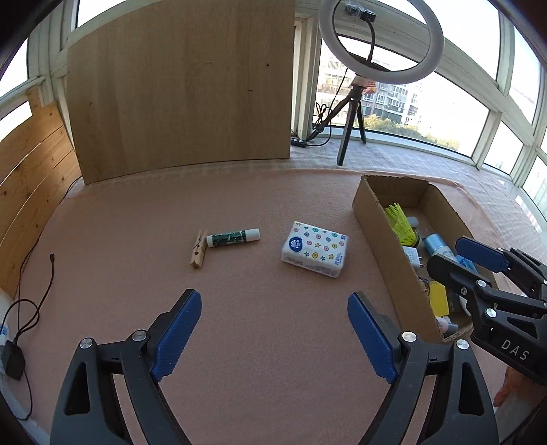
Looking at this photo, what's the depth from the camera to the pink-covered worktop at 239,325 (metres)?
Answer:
0.21 m from the camera.
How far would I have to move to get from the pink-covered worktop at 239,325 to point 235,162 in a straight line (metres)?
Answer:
Approximately 0.33 m.
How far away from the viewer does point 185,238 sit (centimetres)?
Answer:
The depth is 28 cm.
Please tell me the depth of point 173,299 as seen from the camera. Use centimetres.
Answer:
22 cm from the camera.
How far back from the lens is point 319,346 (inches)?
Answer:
Looks like 8 in.
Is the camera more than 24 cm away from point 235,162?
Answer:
Yes
